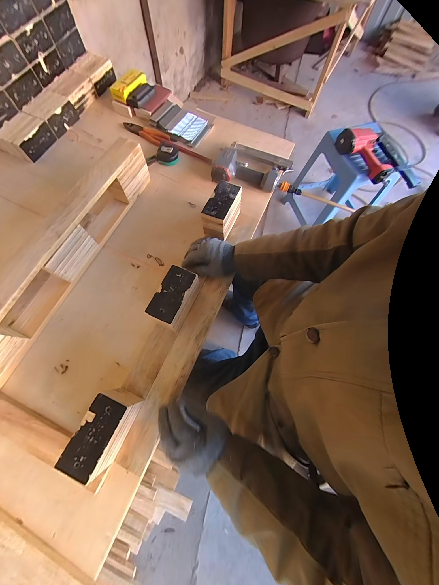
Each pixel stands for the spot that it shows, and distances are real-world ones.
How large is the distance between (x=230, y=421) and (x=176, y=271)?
1.132 feet

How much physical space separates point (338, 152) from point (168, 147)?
0.773m

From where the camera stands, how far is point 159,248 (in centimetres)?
58.9

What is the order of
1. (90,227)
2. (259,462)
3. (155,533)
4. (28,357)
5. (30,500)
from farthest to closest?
(155,533) > (90,227) > (28,357) > (30,500) > (259,462)

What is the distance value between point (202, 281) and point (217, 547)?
109.2 cm

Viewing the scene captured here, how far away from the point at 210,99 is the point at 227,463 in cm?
209.2

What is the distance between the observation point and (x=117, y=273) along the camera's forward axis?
0.553 m

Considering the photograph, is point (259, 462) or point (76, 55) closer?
point (259, 462)

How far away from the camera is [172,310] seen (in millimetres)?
416

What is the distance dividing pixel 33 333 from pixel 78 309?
0.332ft

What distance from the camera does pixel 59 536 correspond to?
0.373 metres

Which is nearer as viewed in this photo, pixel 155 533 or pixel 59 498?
pixel 59 498

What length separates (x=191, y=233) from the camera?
0.607 metres

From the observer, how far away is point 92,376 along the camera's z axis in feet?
1.521

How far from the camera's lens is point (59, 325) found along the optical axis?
0.498 m

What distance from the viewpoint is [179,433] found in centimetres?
33.4

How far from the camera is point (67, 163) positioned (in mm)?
661

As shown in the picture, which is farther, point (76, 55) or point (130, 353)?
point (76, 55)

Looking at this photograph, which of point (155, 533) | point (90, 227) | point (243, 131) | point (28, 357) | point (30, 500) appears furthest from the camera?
point (155, 533)

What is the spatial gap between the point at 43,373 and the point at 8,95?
0.771 metres

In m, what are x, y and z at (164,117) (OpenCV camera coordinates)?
(-0.190, -0.602, 0.731)

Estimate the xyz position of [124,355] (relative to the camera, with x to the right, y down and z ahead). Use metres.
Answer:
(-0.215, 0.142, 0.479)

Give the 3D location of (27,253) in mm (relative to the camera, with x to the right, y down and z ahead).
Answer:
(-393, -80, 433)
